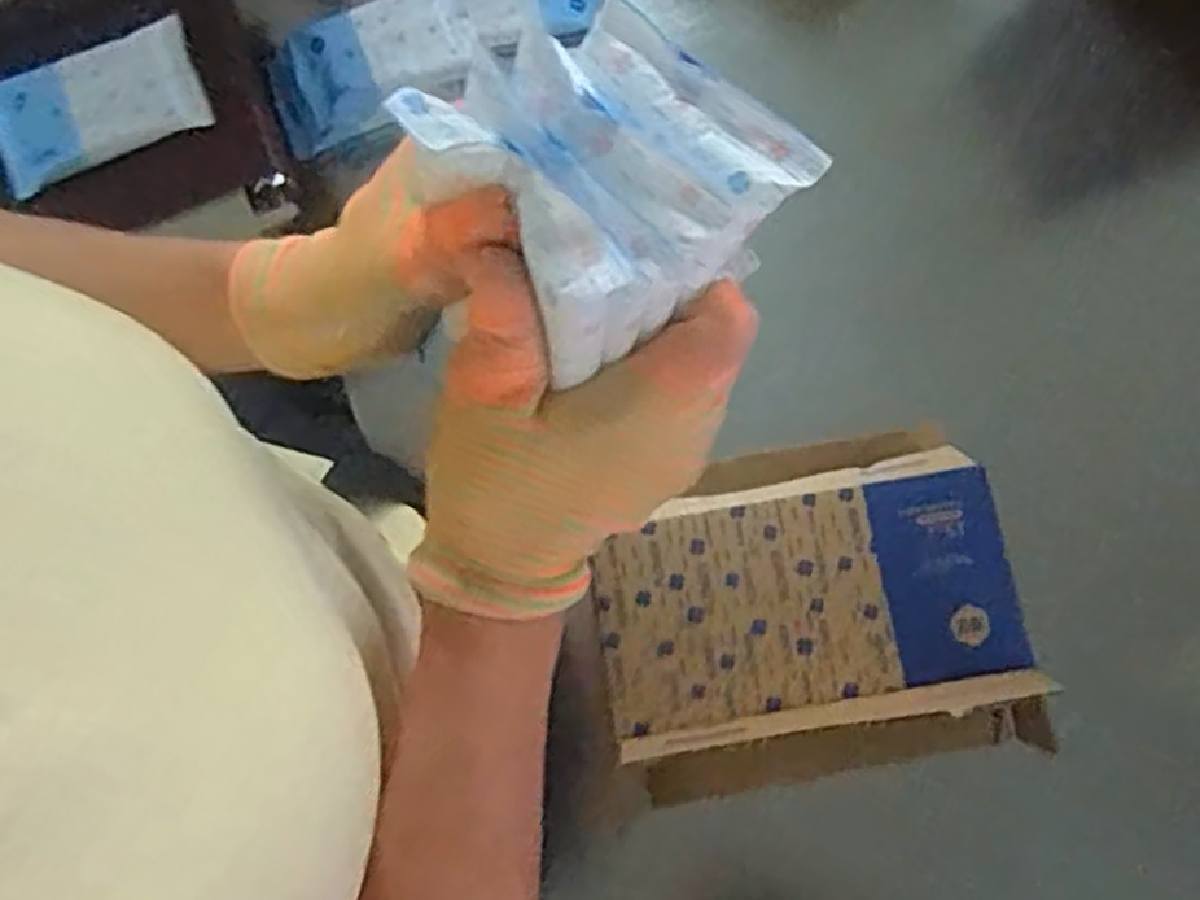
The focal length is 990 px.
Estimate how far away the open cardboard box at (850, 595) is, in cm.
61.4
